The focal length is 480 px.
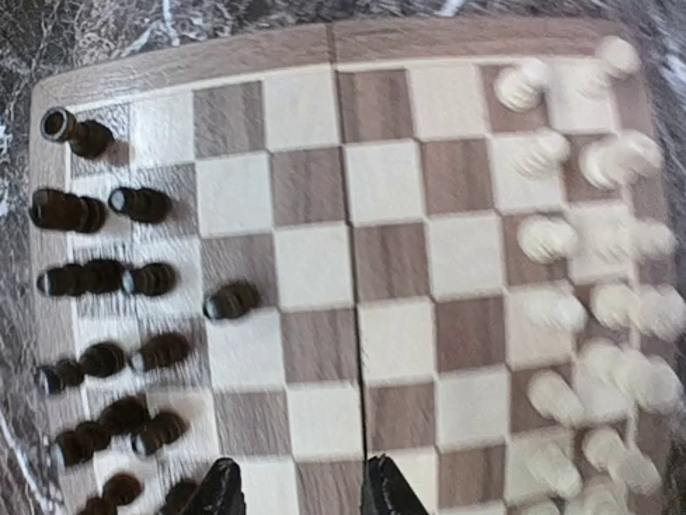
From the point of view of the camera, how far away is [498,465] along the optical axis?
7.12 inches

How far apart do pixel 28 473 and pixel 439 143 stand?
0.881 ft

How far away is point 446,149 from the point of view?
181 mm

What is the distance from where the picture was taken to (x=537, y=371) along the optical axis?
181 mm

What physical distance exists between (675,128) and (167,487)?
30.0 cm

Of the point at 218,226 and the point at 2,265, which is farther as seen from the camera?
the point at 2,265

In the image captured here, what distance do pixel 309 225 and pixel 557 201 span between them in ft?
0.330

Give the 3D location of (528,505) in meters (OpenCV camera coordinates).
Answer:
(0.082, 0.108, 0.181)

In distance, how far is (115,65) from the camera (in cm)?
18.4

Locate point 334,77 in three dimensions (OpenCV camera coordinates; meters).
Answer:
(-0.003, -0.071, 0.182)

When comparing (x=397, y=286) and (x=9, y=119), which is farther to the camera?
(x=9, y=119)

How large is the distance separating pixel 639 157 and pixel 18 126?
28.7 cm

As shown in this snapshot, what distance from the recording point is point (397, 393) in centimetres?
18.1

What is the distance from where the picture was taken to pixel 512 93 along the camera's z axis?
172mm

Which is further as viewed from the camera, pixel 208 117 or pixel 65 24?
pixel 65 24

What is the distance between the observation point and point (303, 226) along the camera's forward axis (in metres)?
0.182

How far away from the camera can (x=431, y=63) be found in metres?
0.181

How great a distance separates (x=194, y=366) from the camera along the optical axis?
18.2 centimetres

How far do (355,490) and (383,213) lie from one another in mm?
112

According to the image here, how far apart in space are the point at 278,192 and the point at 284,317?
4.8 cm

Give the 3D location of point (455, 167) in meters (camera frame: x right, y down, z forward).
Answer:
(0.044, -0.034, 0.181)
